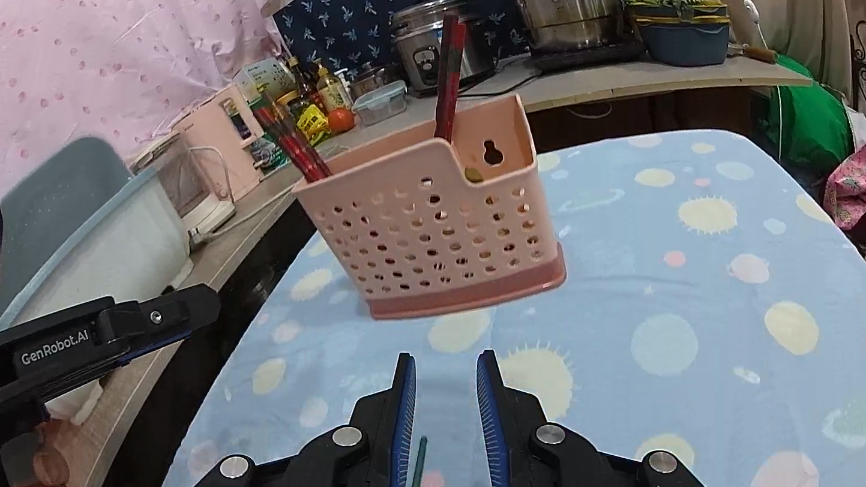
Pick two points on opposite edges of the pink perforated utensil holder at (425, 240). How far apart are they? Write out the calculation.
True size ≈ 15.8 cm
Opposite edges: (403, 130), (453, 311)
Size in pixels = √((453 − 403)² + (311 − 130)²) = 188 px
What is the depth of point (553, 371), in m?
0.235
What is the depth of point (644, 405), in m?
0.189
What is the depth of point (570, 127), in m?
0.712
